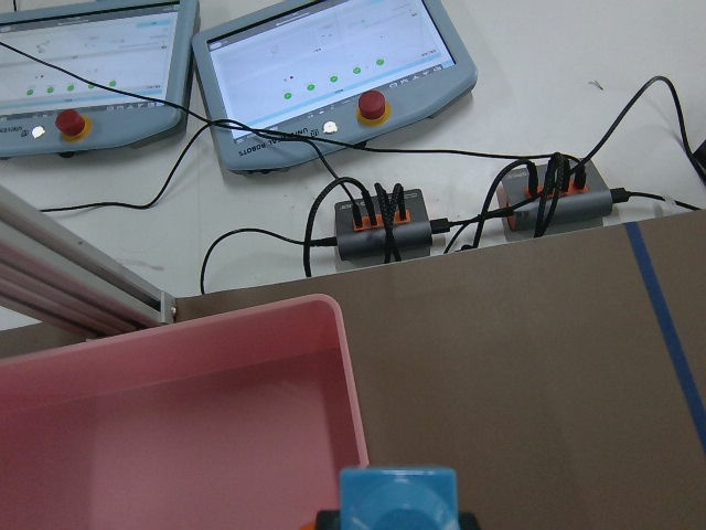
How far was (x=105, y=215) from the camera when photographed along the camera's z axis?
0.596 meters

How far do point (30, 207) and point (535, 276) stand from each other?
0.337 m

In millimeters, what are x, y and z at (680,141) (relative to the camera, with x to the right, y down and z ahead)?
(344, -128, 537)

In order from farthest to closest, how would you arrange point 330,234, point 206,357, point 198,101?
point 198,101 > point 330,234 > point 206,357

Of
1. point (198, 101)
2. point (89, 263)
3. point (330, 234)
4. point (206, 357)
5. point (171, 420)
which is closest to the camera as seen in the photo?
point (89, 263)

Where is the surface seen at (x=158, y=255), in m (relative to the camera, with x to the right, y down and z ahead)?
(-0.218, -0.009, 0.566)

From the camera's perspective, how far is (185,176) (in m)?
0.602

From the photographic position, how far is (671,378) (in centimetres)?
35.7

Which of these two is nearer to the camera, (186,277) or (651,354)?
(651,354)

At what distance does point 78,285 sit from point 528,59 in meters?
0.540

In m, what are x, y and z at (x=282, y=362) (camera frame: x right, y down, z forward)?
(-0.055, 0.076, 0.393)

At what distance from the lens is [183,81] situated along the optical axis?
61.5 cm

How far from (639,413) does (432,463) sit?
0.146 metres

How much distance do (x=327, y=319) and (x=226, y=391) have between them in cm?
11.8

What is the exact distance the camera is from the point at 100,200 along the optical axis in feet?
1.985

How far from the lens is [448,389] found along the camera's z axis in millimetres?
372

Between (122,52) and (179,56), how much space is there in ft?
0.264

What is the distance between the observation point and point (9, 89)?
0.649 m

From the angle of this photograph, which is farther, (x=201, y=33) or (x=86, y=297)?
(x=201, y=33)

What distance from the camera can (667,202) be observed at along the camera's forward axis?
1.677 feet

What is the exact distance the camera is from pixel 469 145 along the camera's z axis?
568 millimetres

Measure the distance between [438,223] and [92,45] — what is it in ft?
1.671
